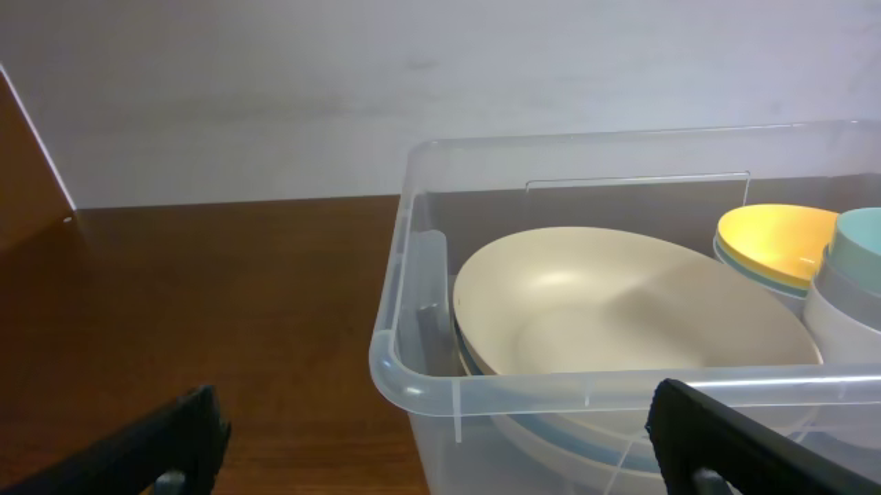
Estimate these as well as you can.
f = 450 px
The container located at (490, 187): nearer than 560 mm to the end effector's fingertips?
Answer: Yes
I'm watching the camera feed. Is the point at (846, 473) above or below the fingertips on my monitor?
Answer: Below
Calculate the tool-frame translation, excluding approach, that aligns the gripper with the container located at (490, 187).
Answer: 43 mm right; 53 mm down
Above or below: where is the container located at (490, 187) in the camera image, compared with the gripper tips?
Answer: Above
